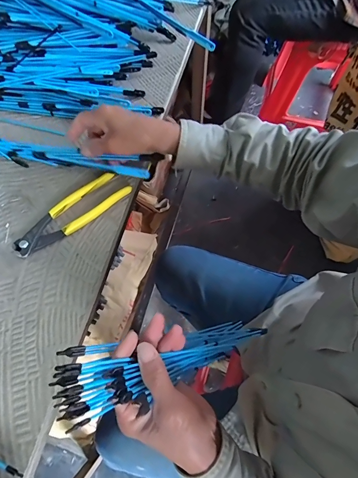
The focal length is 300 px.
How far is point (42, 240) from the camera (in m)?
0.395
